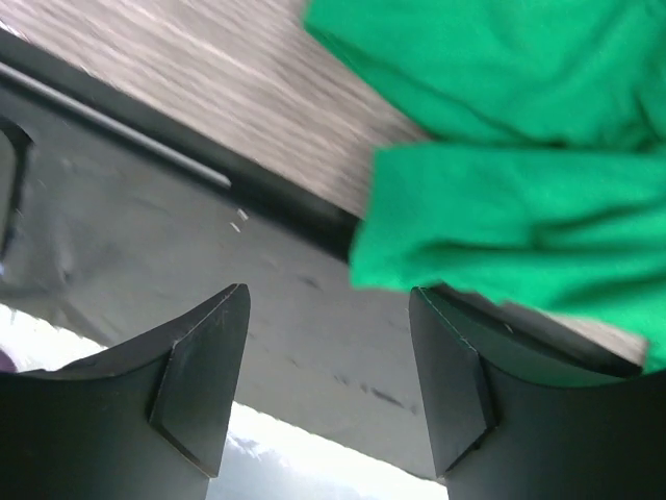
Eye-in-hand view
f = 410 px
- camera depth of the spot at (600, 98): 5.1 inches.
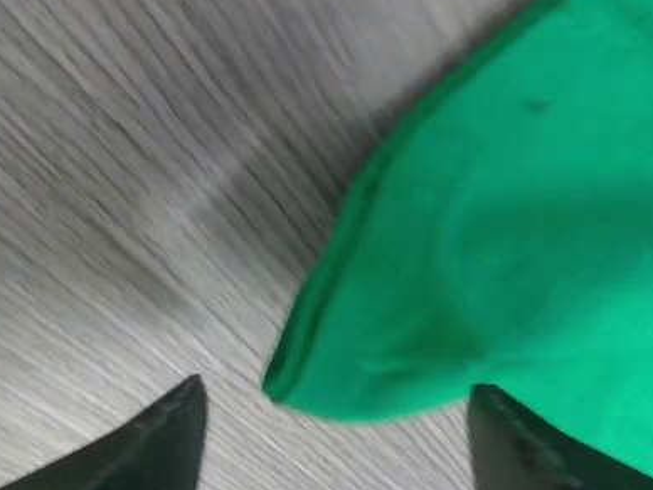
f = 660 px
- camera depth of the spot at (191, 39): 5.1 inches.
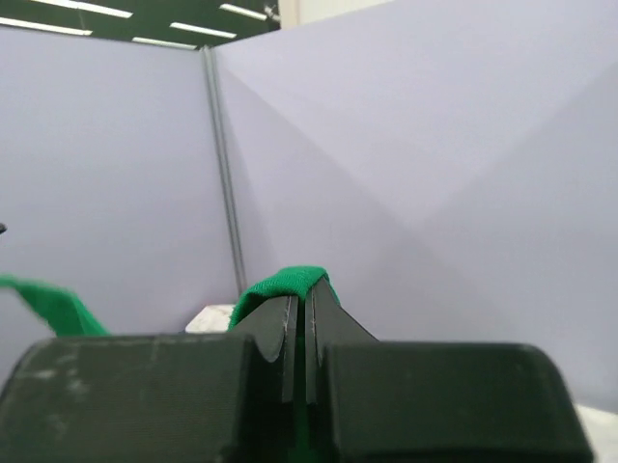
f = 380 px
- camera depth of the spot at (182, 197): 45.9 inches.
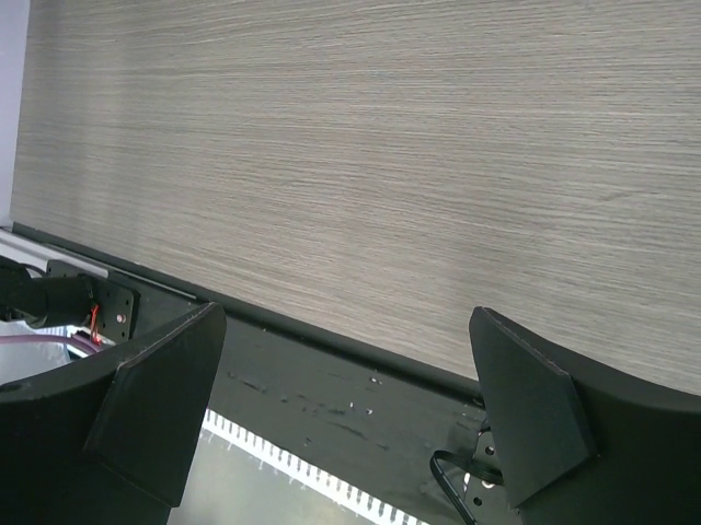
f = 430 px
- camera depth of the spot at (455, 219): 13.0 inches.
